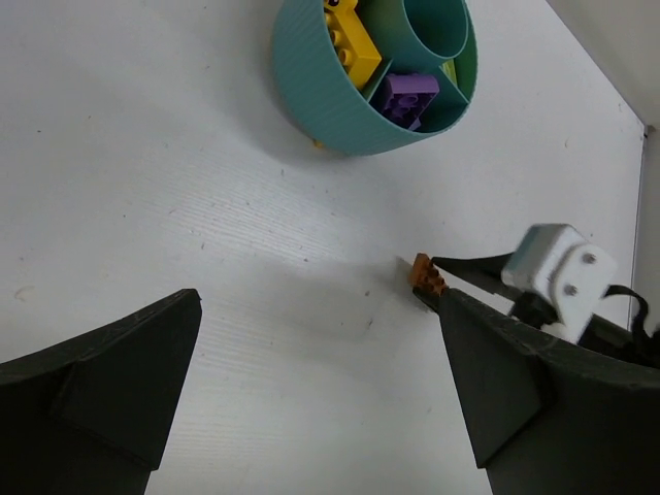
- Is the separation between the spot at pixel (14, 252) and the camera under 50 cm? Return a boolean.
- true
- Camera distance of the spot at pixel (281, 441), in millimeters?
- 314 mm
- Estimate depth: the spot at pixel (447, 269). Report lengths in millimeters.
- 355 mm
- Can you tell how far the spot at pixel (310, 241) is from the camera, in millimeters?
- 337 mm
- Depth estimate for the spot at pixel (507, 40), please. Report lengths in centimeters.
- 51 cm
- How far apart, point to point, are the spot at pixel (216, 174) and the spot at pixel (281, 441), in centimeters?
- 21 cm
